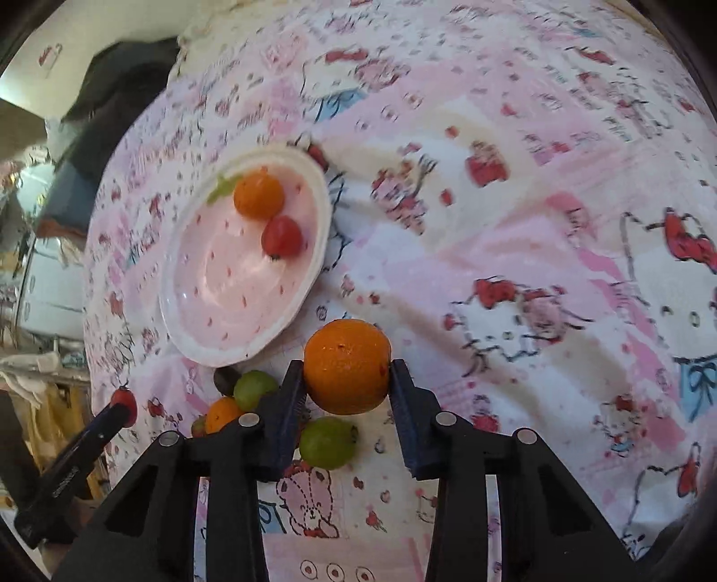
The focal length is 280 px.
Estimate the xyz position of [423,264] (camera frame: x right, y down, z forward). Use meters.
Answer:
(0.045, -0.020, 0.160)

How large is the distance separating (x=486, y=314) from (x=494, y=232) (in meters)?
0.05

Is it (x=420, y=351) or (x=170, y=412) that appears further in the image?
(x=170, y=412)

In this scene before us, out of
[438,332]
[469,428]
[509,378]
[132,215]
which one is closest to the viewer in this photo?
[469,428]

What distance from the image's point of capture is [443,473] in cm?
6.1

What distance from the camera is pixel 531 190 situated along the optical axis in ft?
0.42

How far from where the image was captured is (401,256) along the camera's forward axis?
16.8cm

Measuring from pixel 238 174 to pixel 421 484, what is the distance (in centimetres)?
29.6

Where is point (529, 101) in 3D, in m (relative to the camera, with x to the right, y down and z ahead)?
(0.128, -0.138, 0.125)

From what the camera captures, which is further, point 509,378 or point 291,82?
point 291,82

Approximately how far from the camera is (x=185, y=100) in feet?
1.36

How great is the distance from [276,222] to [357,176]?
68 mm

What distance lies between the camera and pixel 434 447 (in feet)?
0.22

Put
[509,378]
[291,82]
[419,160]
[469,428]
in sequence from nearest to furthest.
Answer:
[469,428]
[509,378]
[419,160]
[291,82]

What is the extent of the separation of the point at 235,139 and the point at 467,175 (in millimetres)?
259

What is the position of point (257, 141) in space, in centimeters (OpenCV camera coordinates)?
(-9.1, -16.0, 23.9)

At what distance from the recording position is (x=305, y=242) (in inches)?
7.95

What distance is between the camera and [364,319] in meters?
0.17

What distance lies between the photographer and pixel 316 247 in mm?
182

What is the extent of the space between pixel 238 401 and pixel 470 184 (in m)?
0.21

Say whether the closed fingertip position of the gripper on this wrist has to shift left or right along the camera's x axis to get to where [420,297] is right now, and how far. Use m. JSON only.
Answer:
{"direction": "right", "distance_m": 0.039}

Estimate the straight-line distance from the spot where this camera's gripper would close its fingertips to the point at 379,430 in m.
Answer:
0.05

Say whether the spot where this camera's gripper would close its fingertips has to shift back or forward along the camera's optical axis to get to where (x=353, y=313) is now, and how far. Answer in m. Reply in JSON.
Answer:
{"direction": "forward", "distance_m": 0.042}

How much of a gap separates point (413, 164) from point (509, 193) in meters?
0.07

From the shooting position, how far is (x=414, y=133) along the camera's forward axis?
6.48 inches

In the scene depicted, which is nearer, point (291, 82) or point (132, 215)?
point (291, 82)

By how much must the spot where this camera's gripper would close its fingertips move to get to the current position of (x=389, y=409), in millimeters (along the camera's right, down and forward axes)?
(23, 27, 18)
